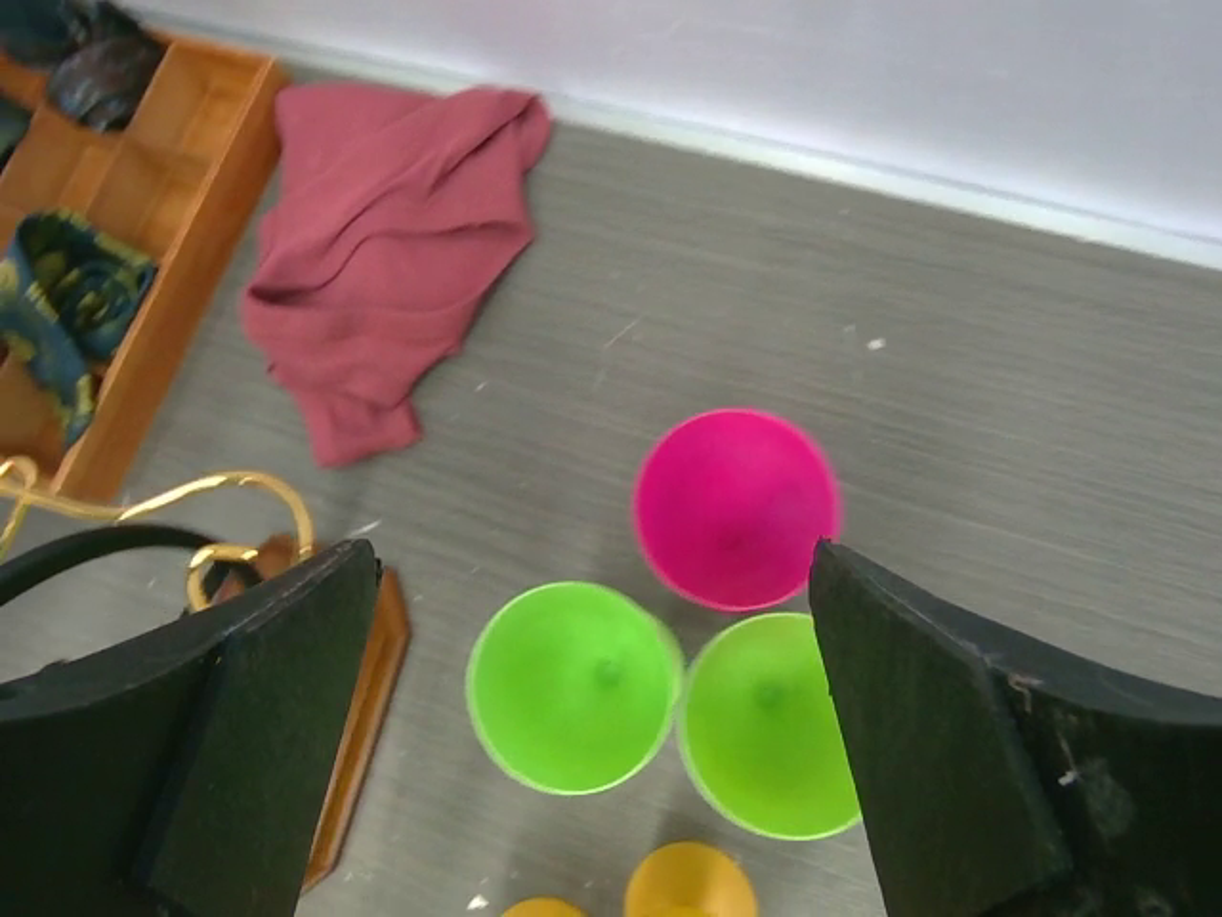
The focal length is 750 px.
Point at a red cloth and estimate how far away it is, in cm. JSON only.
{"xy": [401, 218], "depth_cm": 52.1}
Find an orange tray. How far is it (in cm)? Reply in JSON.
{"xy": [172, 186], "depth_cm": 58.8}
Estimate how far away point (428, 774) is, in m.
0.464
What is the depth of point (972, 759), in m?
0.085
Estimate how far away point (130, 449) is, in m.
0.539
